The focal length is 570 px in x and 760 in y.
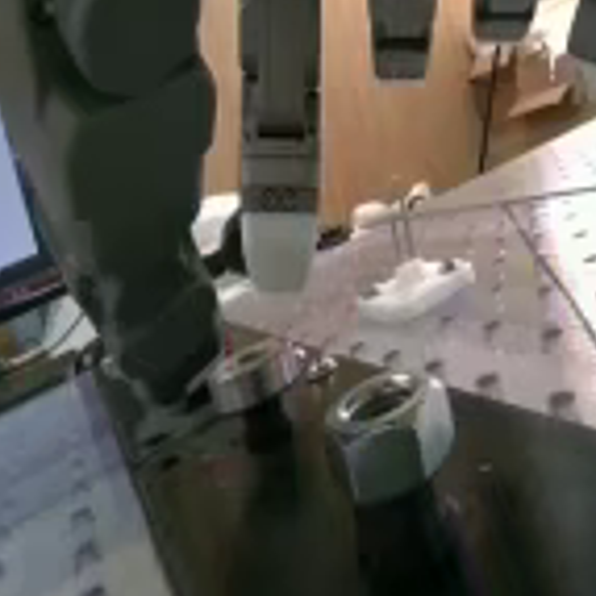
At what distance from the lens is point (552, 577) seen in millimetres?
74

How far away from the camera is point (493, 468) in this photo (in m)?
0.100

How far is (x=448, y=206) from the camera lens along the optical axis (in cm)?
43.5

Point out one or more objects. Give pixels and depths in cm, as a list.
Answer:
- hex nut (389,439): 8.4 cm
- bearing (256,373): 14.5 cm

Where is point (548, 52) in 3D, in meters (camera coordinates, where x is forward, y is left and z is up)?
(2.832, -1.319, 0.979)

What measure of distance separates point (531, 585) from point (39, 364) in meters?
0.960

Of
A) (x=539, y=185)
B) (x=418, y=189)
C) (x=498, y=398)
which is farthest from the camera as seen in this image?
(x=418, y=189)

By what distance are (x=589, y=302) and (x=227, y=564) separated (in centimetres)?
11.7

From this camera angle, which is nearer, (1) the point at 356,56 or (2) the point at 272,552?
(2) the point at 272,552

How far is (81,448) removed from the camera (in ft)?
0.803

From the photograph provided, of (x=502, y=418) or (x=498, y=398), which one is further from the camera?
(x=498, y=398)

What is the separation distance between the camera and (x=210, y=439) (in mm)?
170

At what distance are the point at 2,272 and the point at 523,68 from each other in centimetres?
266.1

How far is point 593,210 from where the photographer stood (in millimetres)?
249

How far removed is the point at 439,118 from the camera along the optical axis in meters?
3.096

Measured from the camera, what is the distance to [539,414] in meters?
0.108

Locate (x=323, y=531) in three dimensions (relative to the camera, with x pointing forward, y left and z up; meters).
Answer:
(0.106, -0.005, -0.032)

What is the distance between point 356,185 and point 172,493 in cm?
278.7
